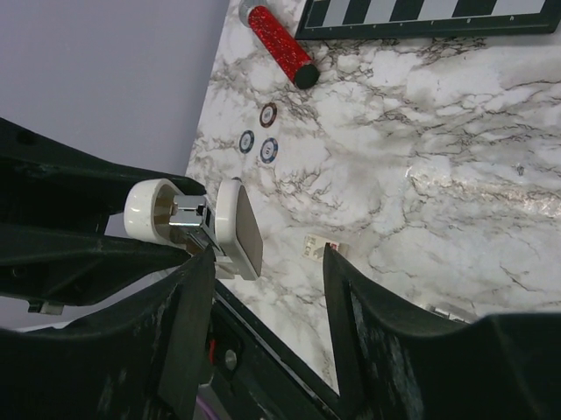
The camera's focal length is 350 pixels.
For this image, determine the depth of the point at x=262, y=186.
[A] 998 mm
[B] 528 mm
B
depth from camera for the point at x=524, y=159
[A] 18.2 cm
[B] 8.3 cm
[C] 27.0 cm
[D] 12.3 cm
C
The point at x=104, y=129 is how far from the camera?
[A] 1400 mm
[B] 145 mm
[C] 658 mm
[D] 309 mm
C
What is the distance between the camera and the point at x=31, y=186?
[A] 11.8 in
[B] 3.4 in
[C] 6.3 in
C
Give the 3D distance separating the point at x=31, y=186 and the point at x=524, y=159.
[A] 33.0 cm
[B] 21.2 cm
A
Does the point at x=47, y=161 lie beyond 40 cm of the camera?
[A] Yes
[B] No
B
